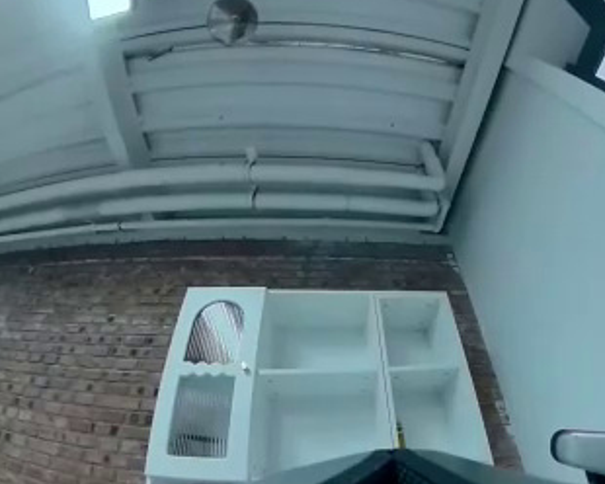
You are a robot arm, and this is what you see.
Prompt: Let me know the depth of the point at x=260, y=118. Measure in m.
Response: around 1.7 m

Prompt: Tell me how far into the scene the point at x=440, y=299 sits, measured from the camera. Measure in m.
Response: around 1.1 m

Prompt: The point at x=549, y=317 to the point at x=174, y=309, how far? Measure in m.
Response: around 1.7 m

